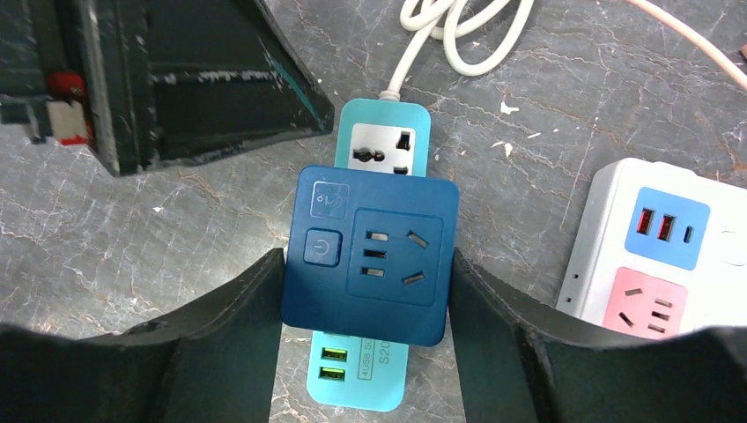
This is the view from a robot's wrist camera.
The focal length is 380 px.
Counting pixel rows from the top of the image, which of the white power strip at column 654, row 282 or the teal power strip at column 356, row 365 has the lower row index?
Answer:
the white power strip
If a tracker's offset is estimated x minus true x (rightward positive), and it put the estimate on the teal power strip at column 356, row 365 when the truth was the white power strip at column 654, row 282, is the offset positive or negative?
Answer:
negative
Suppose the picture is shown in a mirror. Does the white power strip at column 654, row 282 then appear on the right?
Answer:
no
